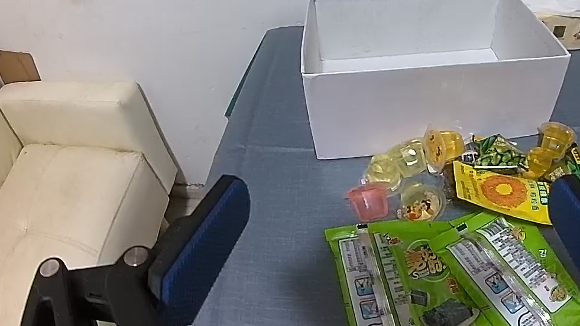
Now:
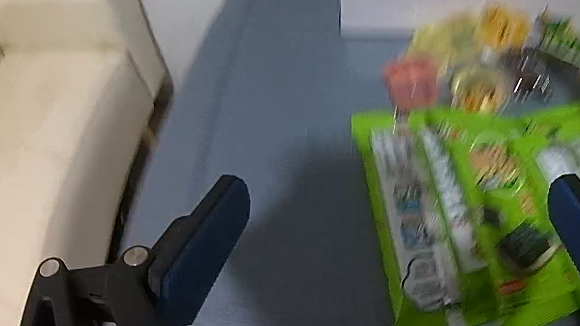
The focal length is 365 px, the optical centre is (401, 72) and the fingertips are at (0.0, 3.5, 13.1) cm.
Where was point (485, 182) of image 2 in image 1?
[418, 273]
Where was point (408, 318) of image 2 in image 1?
out of view
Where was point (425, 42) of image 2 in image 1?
[380, 166]
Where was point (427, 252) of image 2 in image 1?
[378, 321]
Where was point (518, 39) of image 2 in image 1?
[452, 156]
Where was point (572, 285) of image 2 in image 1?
out of view
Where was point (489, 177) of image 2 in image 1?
[421, 270]
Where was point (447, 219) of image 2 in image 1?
[392, 299]
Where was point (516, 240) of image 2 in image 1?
[441, 311]
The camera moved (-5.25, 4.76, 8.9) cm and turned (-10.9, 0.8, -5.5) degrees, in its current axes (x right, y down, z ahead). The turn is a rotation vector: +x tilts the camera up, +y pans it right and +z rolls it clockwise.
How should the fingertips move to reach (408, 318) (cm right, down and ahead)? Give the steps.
Same point in image 1: out of view, so can't triangulate
Depth ≈ 15.9 cm
Right of the camera ≈ 0.4 cm
Down from the camera ≈ 12.8 cm
From the fingertips = (right, down, depth) - fingertips = (0.4, 12.8, 15.9) - (0.0, 3.5, 13.1) = (0.4, 9.3, 2.8) cm
Between the fingers? no
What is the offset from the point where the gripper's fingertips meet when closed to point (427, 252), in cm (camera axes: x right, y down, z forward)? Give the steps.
Same point in image 1: (378, 321)
Lens distortion: too large to triangulate
Depth ≈ 18.0 cm
Right of the camera ≈ 1.4 cm
Down from the camera ≈ 9.8 cm
From the fingertips = (right, down, depth) - fingertips = (1.4, 9.8, 18.0) - (0.0, 3.5, 13.1) = (1.4, 6.3, 4.9) cm
Between the fingers? no
